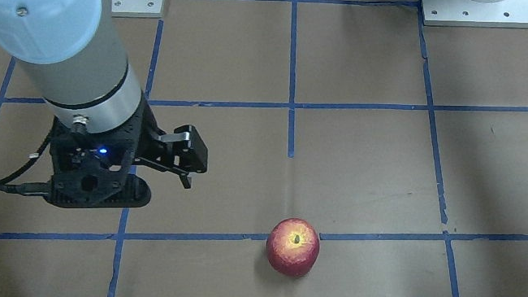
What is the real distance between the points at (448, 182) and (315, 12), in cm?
42.3
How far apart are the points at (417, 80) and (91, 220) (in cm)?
58.6
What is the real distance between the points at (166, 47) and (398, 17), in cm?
43.6
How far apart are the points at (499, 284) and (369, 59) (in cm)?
45.2
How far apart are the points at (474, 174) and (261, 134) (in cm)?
35.7
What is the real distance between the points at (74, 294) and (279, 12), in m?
0.602
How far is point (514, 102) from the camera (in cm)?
99.4
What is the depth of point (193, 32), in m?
1.039
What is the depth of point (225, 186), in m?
0.893
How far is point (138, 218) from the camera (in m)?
0.857
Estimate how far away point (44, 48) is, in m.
0.386
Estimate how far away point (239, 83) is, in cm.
98.9
